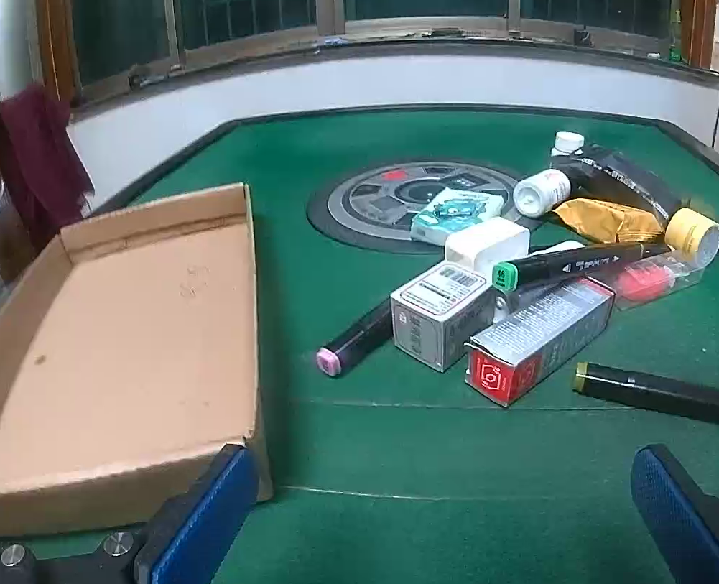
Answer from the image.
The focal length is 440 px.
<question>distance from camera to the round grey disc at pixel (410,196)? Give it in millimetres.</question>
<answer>Close to 397 millimetres.</answer>
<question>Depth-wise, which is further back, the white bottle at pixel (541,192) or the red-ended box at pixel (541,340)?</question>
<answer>The white bottle is further away.</answer>
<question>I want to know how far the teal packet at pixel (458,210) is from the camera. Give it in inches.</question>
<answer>12.9 inches, roughly.</answer>
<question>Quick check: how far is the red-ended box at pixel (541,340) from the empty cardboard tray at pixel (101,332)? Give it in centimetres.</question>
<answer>I get 28.1 centimetres.</answer>
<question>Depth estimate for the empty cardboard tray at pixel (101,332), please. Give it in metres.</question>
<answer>Estimated at 0.275 metres.</answer>
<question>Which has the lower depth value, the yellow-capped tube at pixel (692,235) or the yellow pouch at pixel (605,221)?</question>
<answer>The yellow-capped tube, it seems.</answer>
